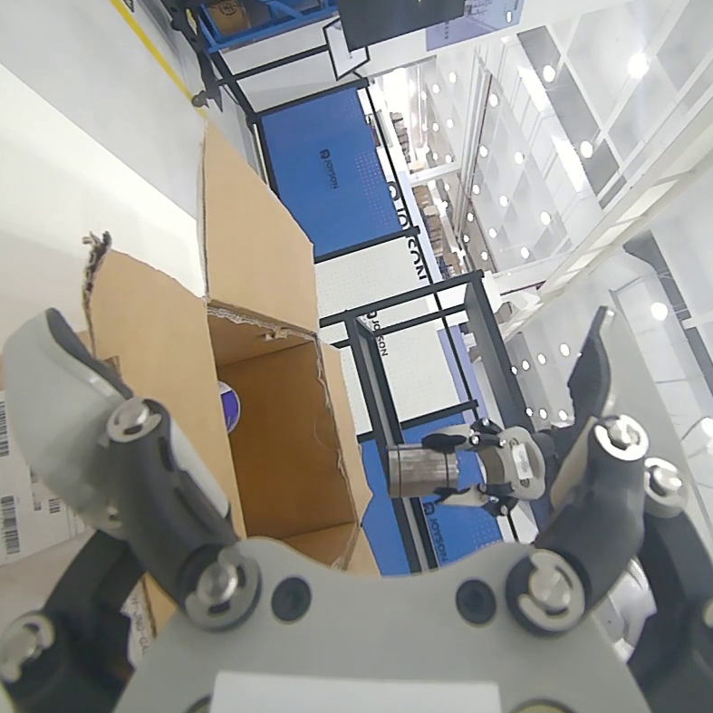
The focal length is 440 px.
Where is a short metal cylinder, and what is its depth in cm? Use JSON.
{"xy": [418, 470], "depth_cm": 43.0}
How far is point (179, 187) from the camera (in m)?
2.117
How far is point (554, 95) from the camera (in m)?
5.051
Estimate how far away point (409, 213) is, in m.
3.343
